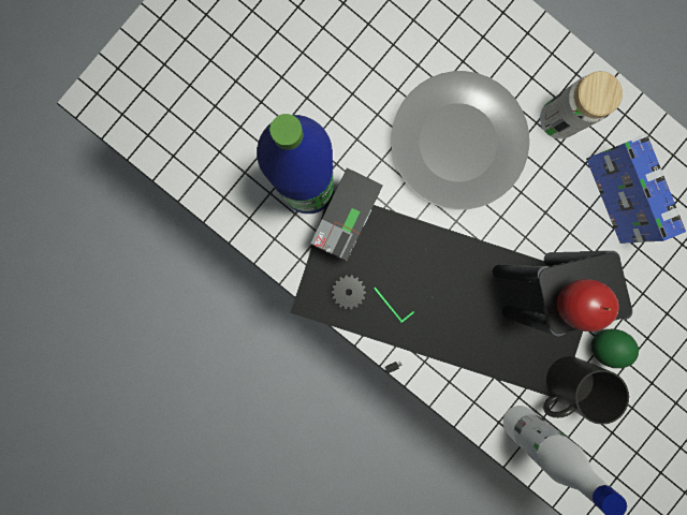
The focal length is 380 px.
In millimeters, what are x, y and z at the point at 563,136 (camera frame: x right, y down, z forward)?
(383, -211, 664)

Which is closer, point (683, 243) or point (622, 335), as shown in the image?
point (622, 335)

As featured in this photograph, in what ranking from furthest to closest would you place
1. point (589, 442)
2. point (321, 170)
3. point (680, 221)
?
point (589, 442) → point (680, 221) → point (321, 170)

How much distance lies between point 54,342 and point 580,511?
157.6 cm

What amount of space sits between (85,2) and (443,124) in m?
1.426

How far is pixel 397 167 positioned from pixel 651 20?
142.8 cm

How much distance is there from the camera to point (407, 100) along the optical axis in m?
0.661

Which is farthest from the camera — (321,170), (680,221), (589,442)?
(589,442)

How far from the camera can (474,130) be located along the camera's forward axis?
2.215 ft

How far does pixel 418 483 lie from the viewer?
4.429ft

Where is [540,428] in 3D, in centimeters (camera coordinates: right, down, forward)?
(30.5, 26.6, 59.0)

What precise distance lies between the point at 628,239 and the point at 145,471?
5.147 feet

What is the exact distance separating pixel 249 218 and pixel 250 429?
3.159 ft

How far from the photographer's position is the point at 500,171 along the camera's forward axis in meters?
0.669

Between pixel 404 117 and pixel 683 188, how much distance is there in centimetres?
52.2

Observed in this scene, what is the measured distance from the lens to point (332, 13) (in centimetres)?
67.4

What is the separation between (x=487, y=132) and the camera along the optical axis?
0.676 metres

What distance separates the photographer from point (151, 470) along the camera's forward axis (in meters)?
1.330

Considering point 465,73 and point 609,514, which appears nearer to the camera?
point 609,514

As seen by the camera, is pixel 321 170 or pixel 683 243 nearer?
pixel 321 170

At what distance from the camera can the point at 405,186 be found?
0.676m

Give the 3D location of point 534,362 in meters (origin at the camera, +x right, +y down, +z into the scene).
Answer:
(0.340, 0.187, 0.680)

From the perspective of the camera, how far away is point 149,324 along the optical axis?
4.368ft
